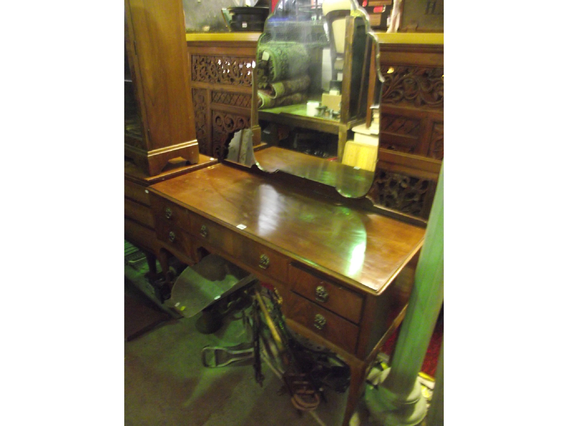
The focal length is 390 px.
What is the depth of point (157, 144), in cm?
175.4
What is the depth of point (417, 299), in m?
1.243
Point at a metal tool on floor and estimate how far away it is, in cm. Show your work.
Location: (226, 354)
Edges: (201, 358), (253, 350)
Span in the image = sqrt((253 - 201)^2 + (358 - 350)^2) = 53 px
Physical span ≈ 25.8 cm
Depth = focal length * physical span / span in the image = 390 * 25.8 / 53 = 189.8 cm
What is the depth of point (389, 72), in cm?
129.6
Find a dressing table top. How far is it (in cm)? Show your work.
Location: (300, 225)
Edges: (155, 184), (407, 261)
Span in the image = sqrt((407 - 155)^2 + (261 - 184)^2) = 264 px
Physical span ≈ 96.2 cm
Depth = focal length * physical span / span in the image = 390 * 96.2 / 264 = 142.1 cm
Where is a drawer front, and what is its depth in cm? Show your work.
Location: (326, 294)
Edges: (288, 274), (360, 312)
Span in the image = sqrt((360 - 288)^2 + (312 - 274)^2) = 81 px
Physical span ≈ 25.7 cm
Depth = focal length * physical span / span in the image = 390 * 25.7 / 81 = 123.7 cm
